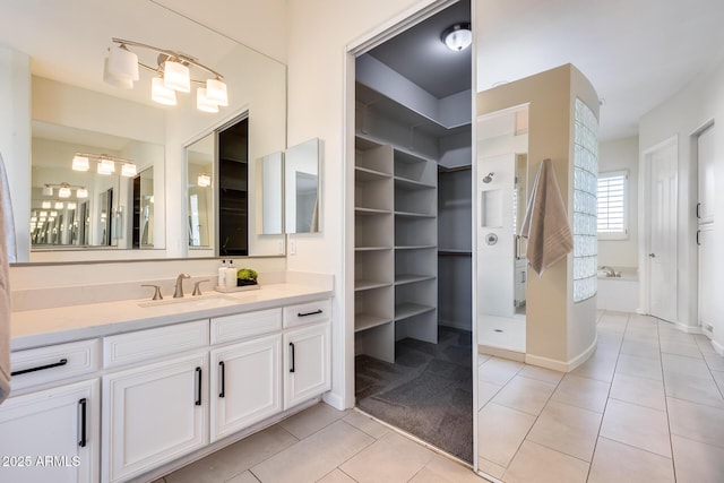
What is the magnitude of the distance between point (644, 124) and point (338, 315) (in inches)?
72.7

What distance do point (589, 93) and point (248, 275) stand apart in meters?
2.12

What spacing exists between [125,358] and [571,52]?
2273mm

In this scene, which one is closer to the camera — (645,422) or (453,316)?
(645,422)

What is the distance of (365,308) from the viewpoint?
3.09 metres

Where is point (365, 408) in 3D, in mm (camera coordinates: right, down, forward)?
(27, 1125, 2125)

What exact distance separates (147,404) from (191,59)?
2.00 meters

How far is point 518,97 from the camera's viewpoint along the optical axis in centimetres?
148

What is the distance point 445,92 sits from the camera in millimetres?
3775

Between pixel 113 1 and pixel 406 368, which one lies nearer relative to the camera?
pixel 113 1

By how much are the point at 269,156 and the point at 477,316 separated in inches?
73.8

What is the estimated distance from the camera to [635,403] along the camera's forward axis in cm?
133

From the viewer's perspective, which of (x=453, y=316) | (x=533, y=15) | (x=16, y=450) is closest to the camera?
(x=16, y=450)

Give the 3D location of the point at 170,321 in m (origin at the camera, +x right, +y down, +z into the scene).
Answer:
(-0.88, 0.37, 1.44)

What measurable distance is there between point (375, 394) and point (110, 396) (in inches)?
62.9

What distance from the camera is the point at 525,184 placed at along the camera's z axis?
56.9 inches

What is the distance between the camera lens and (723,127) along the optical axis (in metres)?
1.09

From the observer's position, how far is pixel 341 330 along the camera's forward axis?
7.02 ft

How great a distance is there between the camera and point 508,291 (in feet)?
5.07

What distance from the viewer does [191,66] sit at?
2043 millimetres

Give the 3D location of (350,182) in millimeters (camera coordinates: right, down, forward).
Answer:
(-80, -397, 2135)

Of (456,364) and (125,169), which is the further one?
(456,364)

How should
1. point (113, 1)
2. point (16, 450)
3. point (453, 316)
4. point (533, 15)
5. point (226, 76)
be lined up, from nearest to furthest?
point (16, 450), point (533, 15), point (113, 1), point (226, 76), point (453, 316)
